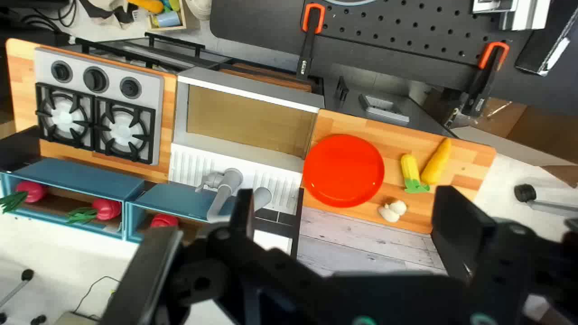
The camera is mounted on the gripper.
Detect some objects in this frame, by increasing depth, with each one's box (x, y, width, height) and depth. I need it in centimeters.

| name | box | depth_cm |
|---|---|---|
| orange black clamp | [461, 42, 48, 75] | 47.1 |
| black pegboard table | [210, 0, 368, 115] | 49.1 |
| orange black clamp | [296, 3, 30, 77] | 50.4 |
| yellow corn | [421, 138, 31, 47] | 69.9 |
| yellow corn | [401, 154, 19, 28] | 70.0 |
| red radish | [92, 198, 29, 22] | 70.5 |
| red radish | [16, 181, 31, 22] | 72.3 |
| red radish | [150, 214, 28, 14] | 72.9 |
| white garlic | [388, 200, 19, 16] | 73.0 |
| white garlic | [378, 207, 22, 16] | 74.6 |
| gray faucet | [196, 168, 76, 55] | 75.2 |
| red plate | [303, 135, 81, 73] | 75.4 |
| gas stove | [35, 48, 129, 117] | 76.2 |
| cardboard box | [424, 89, 154, 98] | 102.7 |

